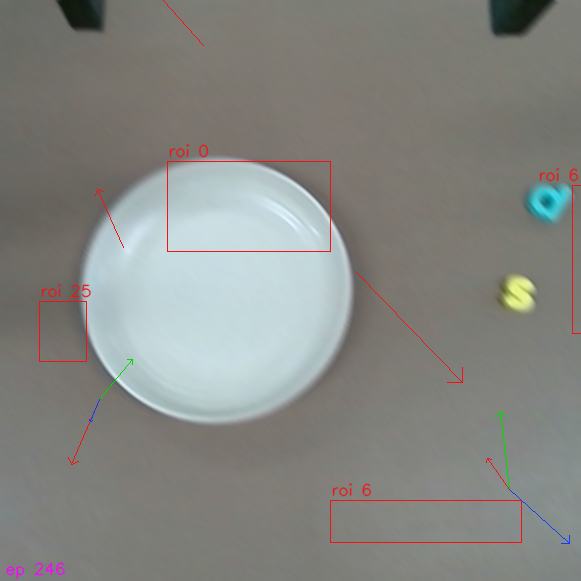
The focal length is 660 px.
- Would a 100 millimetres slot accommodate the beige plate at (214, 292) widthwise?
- No
